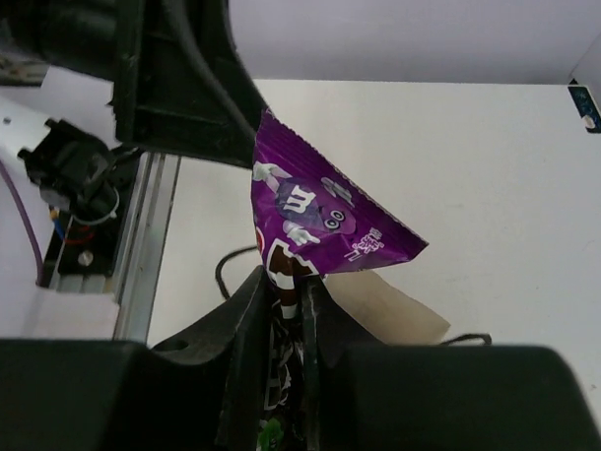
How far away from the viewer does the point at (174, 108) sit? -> 0.225 m
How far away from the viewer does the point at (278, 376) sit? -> 0.125 m
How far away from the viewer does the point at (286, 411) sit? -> 0.122 m
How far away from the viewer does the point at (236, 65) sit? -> 0.297 m
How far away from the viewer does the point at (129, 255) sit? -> 0.523 m
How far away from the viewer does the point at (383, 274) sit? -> 0.508 m
